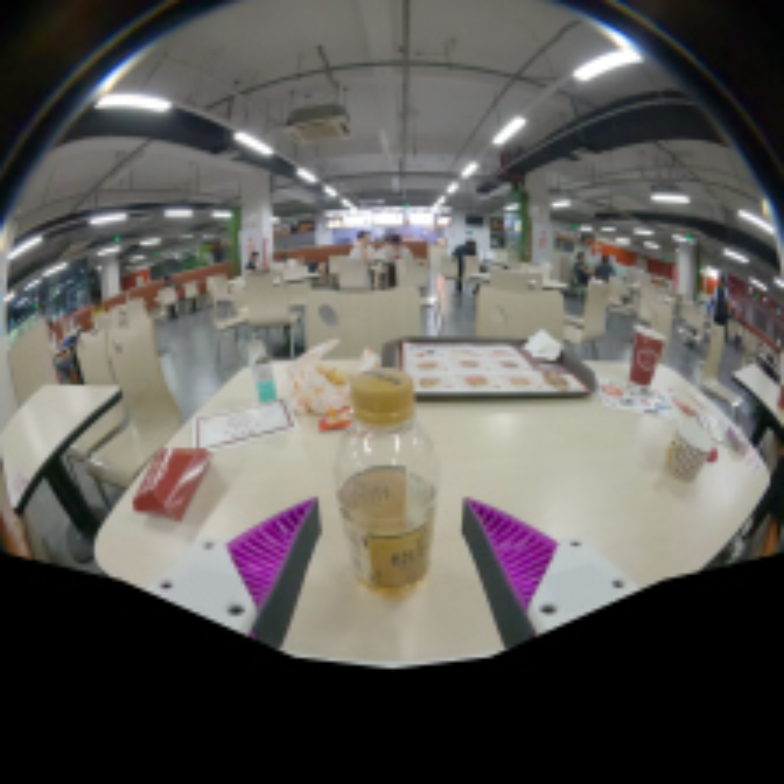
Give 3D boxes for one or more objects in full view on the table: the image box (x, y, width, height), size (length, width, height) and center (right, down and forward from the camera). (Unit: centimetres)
1. plastic bottle: [336, 368, 105, 224], [4.3, 4.2, 18.0], [-0.1, 8.2, 16.9] cm

